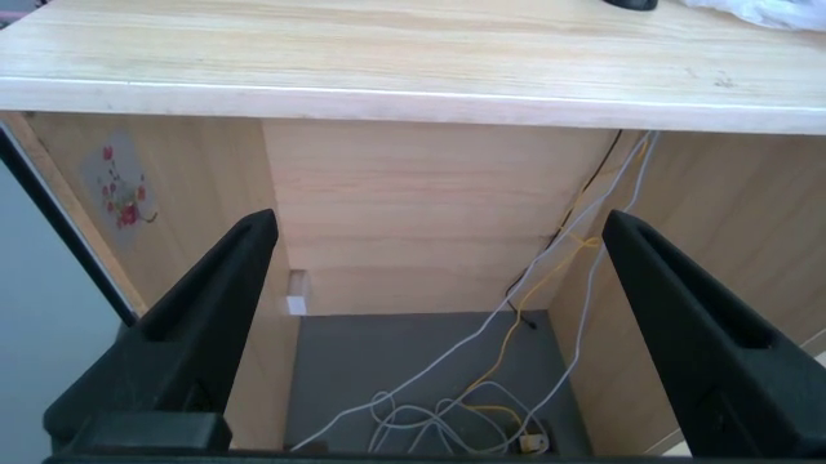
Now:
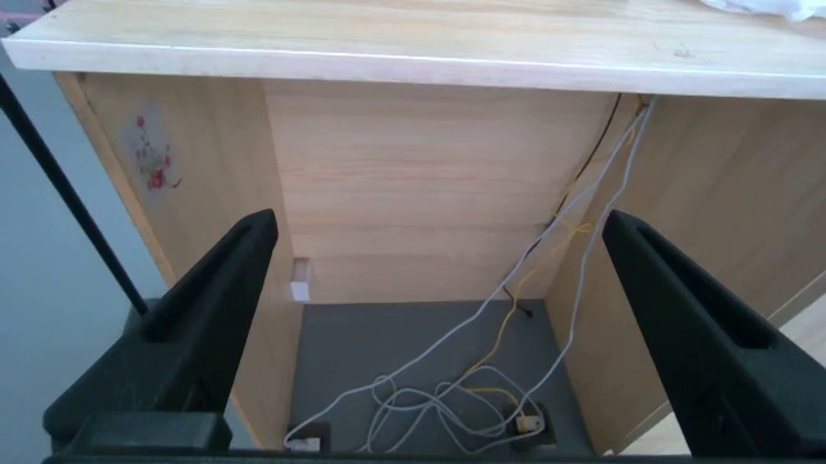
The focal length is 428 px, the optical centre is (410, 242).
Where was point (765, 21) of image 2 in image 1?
[809, 38]
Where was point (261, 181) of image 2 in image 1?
[253, 197]
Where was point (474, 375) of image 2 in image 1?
[476, 391]
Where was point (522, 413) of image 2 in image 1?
[525, 432]
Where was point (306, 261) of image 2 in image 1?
[302, 273]
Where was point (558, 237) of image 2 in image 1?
[564, 249]
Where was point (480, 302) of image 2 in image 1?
[485, 314]
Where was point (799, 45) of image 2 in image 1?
out of view
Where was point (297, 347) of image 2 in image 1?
[293, 362]
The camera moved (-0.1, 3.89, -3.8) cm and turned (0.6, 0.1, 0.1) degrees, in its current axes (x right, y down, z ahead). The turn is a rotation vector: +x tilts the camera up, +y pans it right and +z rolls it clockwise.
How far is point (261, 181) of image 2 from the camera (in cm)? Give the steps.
Match in image 1: (253, 197)
Lens distortion: small
Without the rotation = (253, 197) rotated by (-0.6, -0.1, -0.1) degrees = (252, 202)
Shift in y = 202 - 181 = 21 px
Pixels from centre = 202 - 242 = -40 px
Depth = (focal length * move down - pixels from centre * move ahead) / shift = (428 * 3.89 - (-40) * (-3.8)) / 21 = (1664.92 - 152) / 21 = 1512.92 / 21 = 72.0 cm
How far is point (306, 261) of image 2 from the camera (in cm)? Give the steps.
Match in image 1: (302, 273)
Lens distortion: small
Without the rotation = (302, 273) rotated by (-0.6, -0.1, -0.1) degrees = (301, 278)
Shift in y = 278 - 261 = 17 px
Pixels from centre = 278 - 242 = 36 px
Depth = (focal length * move down - pixels from centre * move ahead) / shift = (428 * 3.89 - 36 * (-3.8)) / 17 = (1664.92 - (-136.8)) / 17 = 1801.72 / 17 = 106.0 cm
